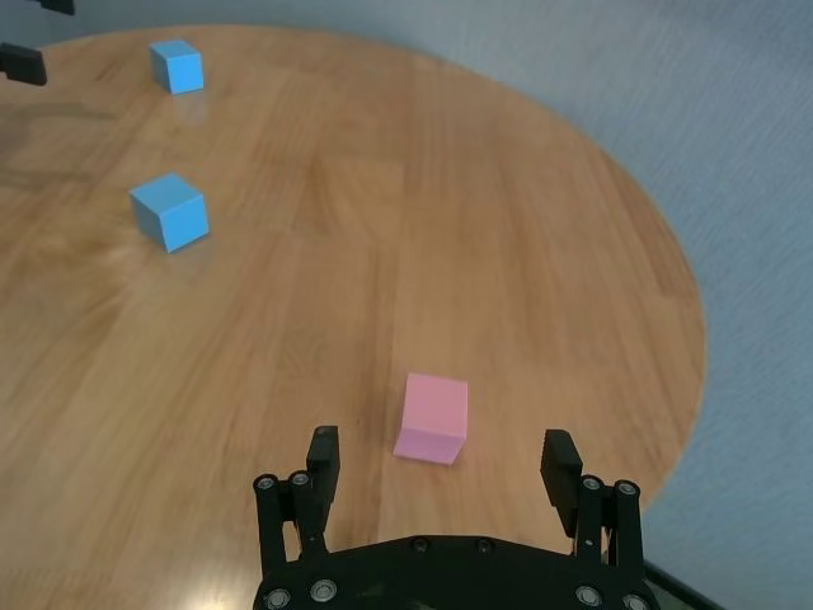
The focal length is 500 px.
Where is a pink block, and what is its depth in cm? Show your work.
Pixel: (436, 403)
Endpoints: (427, 461), (441, 378)
Size in the image = sqrt((441 - 427)**2 + (461 - 378)**2) = 84 px
Real size ~ 4.1 cm
Distance from the camera = focal length * real size / size in the image = 500 * 4.1 / 84 = 24.4 cm
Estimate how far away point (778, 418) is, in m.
0.635
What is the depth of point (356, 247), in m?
0.343
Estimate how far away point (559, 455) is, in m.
0.149
